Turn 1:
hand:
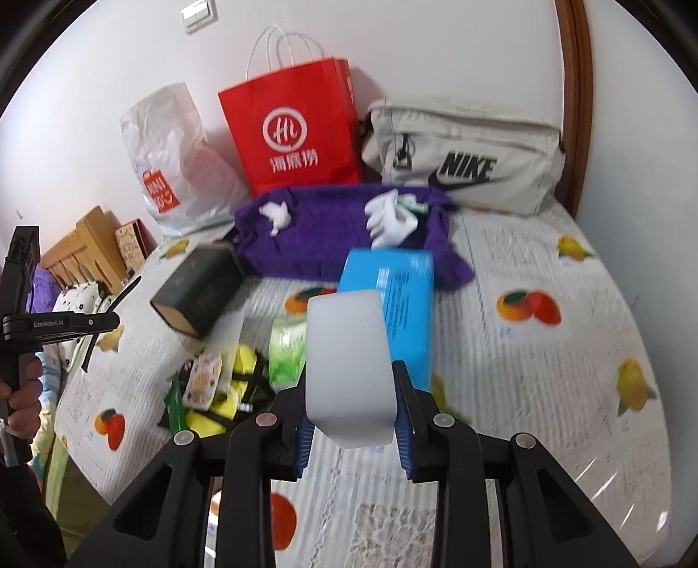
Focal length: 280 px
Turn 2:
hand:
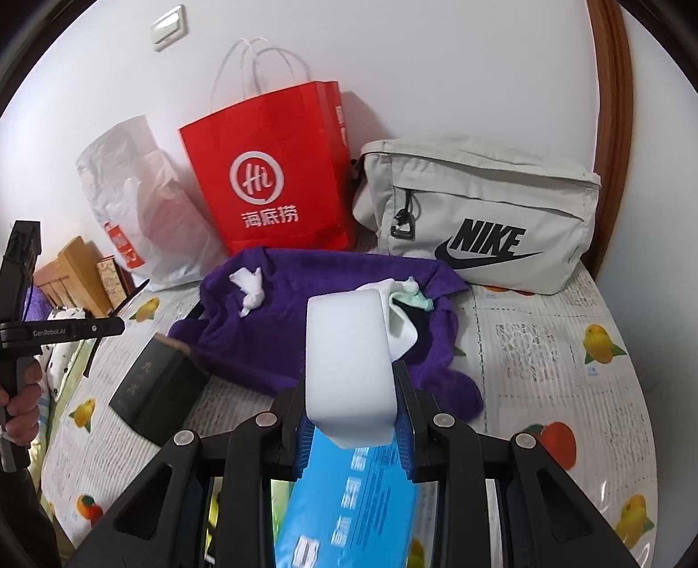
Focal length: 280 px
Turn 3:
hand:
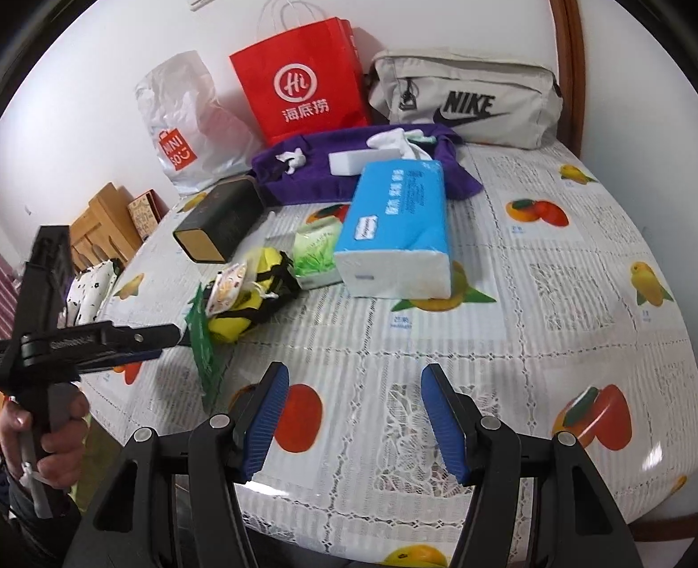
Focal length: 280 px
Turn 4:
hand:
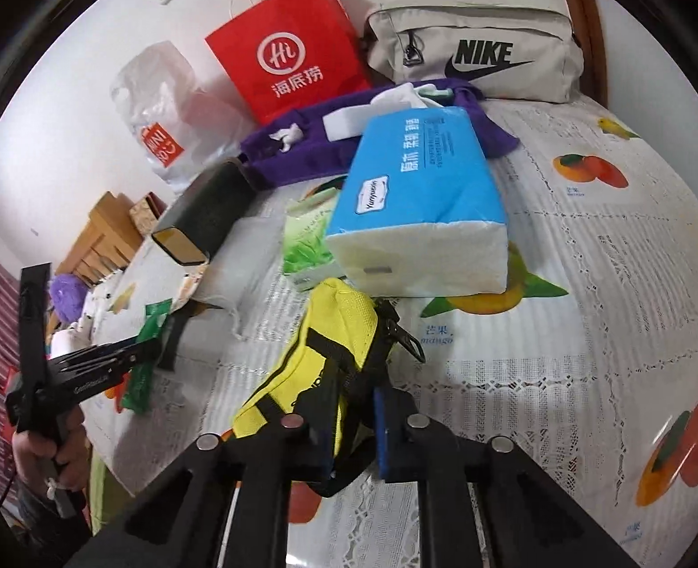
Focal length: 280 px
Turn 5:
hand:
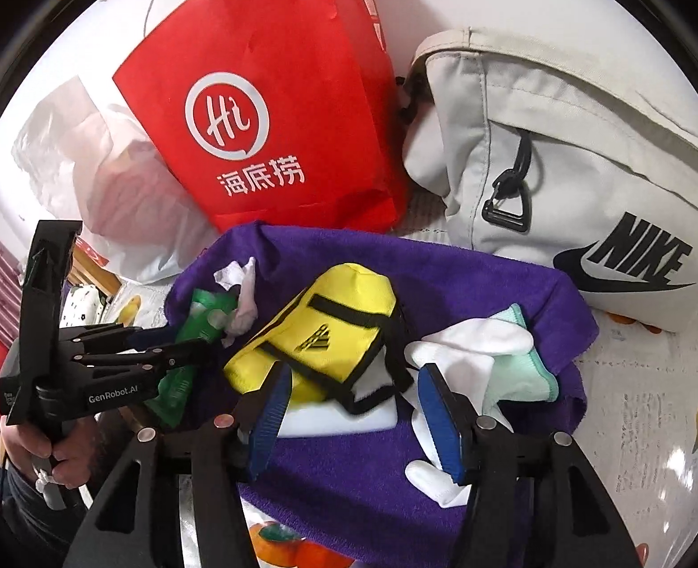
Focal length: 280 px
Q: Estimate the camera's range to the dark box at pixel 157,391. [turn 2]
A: 0.221 metres
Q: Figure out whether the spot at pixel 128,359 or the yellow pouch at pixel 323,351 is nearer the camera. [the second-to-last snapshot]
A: The yellow pouch at pixel 323,351
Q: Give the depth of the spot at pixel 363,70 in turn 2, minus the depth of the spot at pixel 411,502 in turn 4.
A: 0.249 metres
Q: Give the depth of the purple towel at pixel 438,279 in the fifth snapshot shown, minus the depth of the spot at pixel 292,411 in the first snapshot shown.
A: 0.121 metres
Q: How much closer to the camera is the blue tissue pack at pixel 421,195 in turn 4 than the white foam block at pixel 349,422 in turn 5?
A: 0.024 metres
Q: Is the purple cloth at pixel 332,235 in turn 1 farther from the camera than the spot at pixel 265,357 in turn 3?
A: Yes
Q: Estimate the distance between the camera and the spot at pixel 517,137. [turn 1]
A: 0.340 metres
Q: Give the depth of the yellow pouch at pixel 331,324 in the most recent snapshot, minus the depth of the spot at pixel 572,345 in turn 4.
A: 0.064 metres
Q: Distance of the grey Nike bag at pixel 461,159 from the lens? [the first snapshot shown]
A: 0.376 metres
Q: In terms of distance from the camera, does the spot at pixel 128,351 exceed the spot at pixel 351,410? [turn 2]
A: Yes
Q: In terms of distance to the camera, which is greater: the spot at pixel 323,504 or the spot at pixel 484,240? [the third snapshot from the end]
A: The spot at pixel 484,240
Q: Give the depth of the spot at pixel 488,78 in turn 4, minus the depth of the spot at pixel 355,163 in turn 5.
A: 0.082 metres
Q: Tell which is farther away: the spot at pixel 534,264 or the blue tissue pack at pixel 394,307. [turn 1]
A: The spot at pixel 534,264
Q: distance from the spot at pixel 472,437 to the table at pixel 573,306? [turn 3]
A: 0.195 metres
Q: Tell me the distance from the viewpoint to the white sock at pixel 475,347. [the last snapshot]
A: 0.135 metres
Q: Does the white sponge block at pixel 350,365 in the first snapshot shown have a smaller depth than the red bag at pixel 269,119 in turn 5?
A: Yes
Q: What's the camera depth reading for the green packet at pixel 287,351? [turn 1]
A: 0.252 metres
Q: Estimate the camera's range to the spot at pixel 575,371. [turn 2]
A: 0.222 metres
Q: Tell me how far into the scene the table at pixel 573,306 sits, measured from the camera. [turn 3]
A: 0.179 metres
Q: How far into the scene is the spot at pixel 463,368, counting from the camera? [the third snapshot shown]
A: 0.177 metres
